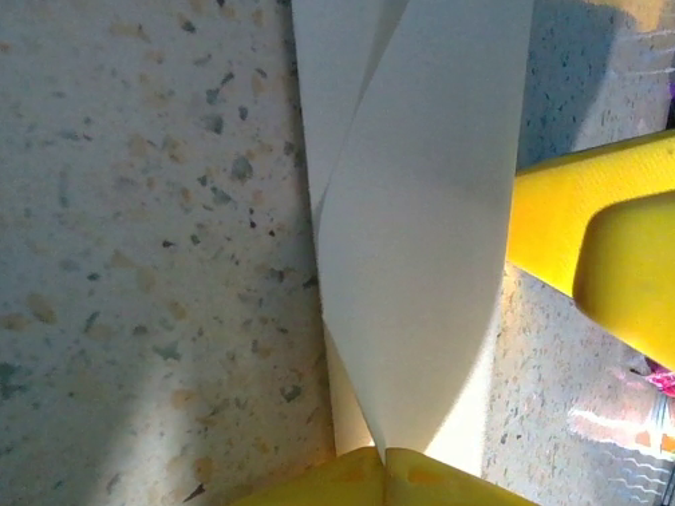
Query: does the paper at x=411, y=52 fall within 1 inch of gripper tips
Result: No
